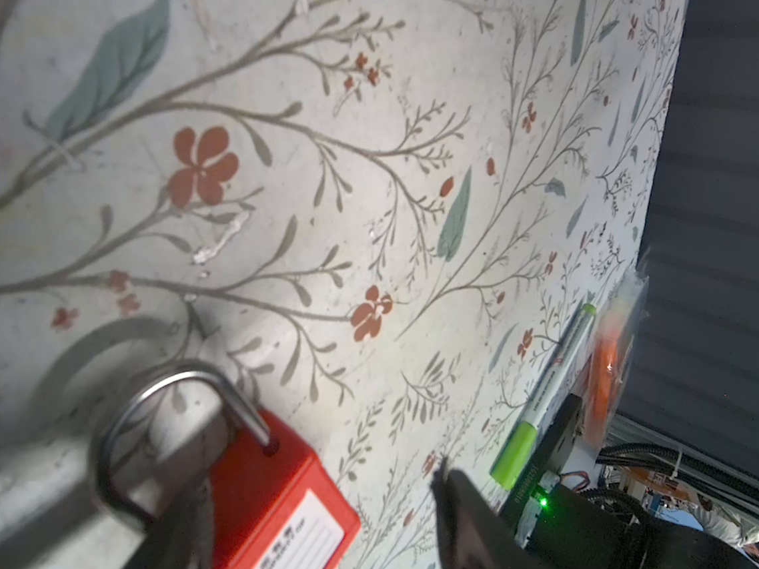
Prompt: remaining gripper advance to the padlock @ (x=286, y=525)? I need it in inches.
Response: 0.2 inches

